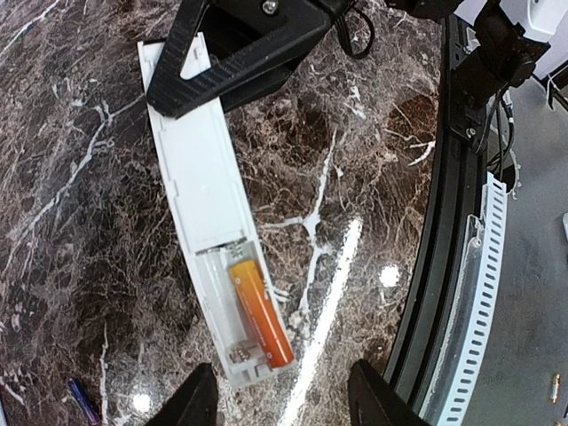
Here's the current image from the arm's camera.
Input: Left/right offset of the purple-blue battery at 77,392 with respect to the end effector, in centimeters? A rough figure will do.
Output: 17 centimeters left
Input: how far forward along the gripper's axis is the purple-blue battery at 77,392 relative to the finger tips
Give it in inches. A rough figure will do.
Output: 2 inches
